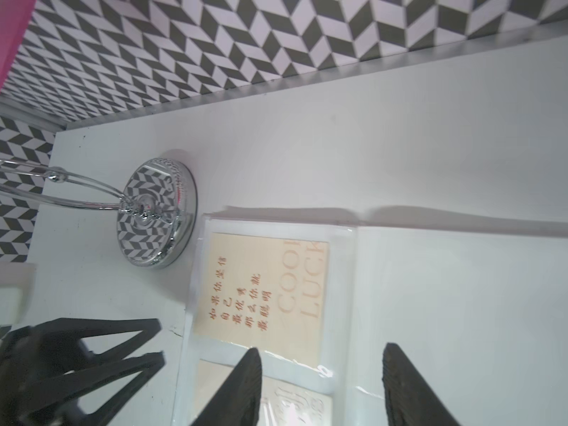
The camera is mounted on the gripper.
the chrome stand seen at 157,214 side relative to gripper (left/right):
left
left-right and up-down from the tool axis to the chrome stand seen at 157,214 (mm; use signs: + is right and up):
[-196, -51]
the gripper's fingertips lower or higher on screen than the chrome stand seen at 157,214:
lower
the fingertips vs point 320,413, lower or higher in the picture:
higher
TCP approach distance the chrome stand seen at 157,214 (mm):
227
